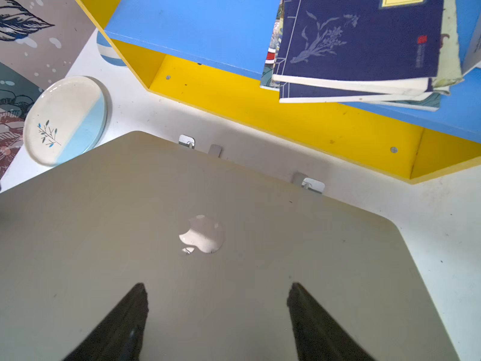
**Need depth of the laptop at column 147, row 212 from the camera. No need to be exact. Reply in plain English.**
Somewhere near 15 centimetres.

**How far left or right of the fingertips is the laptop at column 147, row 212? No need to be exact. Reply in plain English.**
5 centimetres left.

